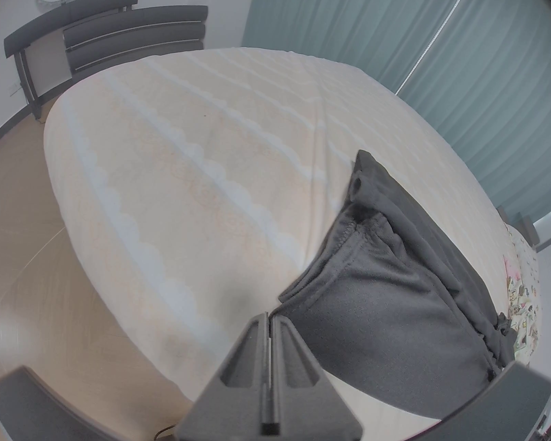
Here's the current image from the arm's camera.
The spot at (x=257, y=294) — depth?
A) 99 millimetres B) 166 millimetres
A

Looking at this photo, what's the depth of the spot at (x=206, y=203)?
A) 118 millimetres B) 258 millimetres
A

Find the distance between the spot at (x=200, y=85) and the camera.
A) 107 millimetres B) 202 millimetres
B

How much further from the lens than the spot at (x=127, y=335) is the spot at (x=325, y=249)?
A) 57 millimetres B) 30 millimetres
A

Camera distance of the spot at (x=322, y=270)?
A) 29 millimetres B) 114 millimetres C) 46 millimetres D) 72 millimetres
B

